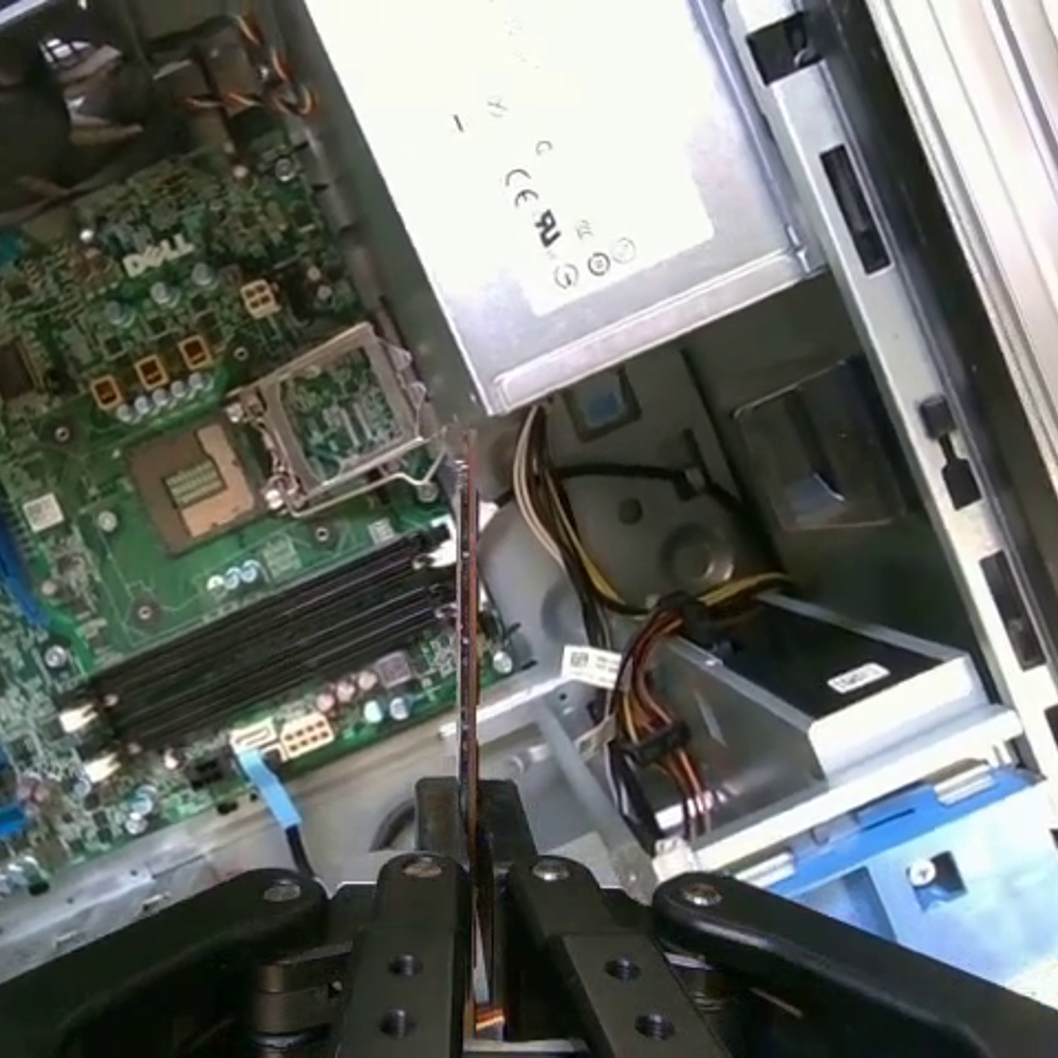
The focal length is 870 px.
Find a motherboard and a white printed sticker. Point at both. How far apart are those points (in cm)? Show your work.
Motherboard: pixel (93, 486), depth ≈ 33.3 cm
White printed sticker: pixel (594, 666), depth ≈ 31.4 cm
Offset in the image plane ≈ 19.9 cm
Depth offset = 33.3 − 31.4 = 1.9 cm
Distance = √(offset in the image plane² + depth offset²) = √(19.9² + 1.9²) = 20.0 cm
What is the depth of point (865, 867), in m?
0.19
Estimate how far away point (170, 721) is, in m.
0.33
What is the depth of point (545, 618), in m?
0.35
